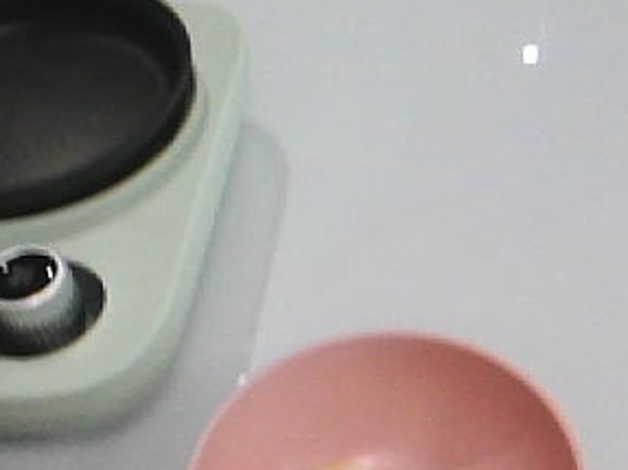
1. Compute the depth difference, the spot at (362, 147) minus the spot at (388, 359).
~16.0 centimeters
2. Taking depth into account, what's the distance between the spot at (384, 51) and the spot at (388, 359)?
~26.2 centimeters
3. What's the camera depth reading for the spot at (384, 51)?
~61.4 centimeters
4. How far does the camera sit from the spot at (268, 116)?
~58.4 centimeters
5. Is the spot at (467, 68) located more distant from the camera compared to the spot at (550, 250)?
Yes
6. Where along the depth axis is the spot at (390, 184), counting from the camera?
~53.9 centimeters
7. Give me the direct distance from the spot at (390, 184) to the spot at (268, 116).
~8.6 centimeters
